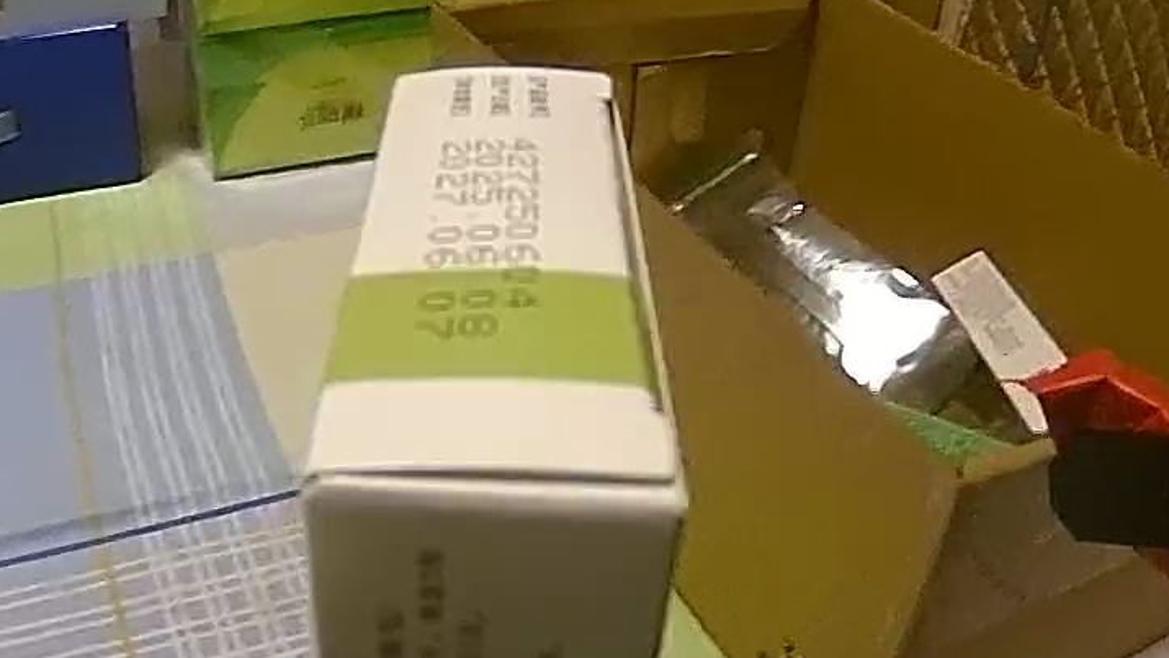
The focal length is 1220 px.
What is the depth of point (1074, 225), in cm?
47.0
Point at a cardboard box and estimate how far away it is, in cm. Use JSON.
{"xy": [896, 603], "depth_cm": 30.4}
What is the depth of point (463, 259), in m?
0.096
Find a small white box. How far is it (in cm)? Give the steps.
Position in the image: (496, 468)
Edges: (309, 552), (674, 552)
Span in pixels = 674 - 309 = 365 px
Physical span ≈ 2.3 cm
Distance = focal length · physical span / span in pixels = 1220 · 2.3 / 365 = 7.7 cm
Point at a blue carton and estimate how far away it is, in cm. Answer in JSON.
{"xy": [23, 115], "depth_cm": 59.5}
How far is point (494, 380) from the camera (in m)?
0.083
